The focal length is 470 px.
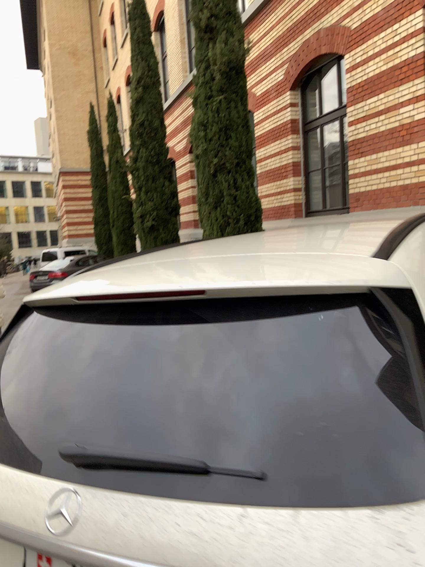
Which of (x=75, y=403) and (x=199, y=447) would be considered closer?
(x=199, y=447)

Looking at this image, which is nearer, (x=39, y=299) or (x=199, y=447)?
(x=199, y=447)

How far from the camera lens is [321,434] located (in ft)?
2.56

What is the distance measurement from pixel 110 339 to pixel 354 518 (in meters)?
0.62

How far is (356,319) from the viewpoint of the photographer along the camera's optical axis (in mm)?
912

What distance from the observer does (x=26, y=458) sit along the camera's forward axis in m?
0.98

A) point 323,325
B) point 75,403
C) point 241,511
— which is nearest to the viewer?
point 241,511

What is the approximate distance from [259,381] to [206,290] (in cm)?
22

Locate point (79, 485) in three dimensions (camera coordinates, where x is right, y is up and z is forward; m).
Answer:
(-0.24, -0.38, 0.88)

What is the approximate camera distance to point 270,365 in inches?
34.6

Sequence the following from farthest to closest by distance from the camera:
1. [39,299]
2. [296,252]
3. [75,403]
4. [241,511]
[39,299]
[296,252]
[75,403]
[241,511]

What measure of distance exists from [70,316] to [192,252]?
40 centimetres

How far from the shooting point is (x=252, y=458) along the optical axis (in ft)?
2.57

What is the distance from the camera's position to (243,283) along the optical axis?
3.14ft

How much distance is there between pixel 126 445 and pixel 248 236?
0.88 meters

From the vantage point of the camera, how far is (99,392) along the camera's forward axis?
99cm

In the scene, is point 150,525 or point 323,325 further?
point 323,325

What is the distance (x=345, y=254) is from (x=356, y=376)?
1.18ft

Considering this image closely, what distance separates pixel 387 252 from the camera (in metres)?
1.14

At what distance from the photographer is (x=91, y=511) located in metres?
0.83

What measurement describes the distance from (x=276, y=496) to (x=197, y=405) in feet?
0.71

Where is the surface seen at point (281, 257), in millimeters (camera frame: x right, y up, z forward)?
(166, 48, 1125)

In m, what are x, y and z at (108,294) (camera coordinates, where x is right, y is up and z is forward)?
(-0.24, -0.04, 1.09)
